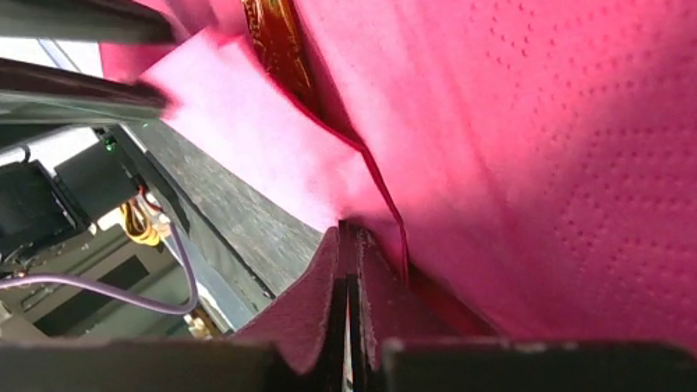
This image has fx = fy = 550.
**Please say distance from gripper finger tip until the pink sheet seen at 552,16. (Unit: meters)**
~0.099 meters

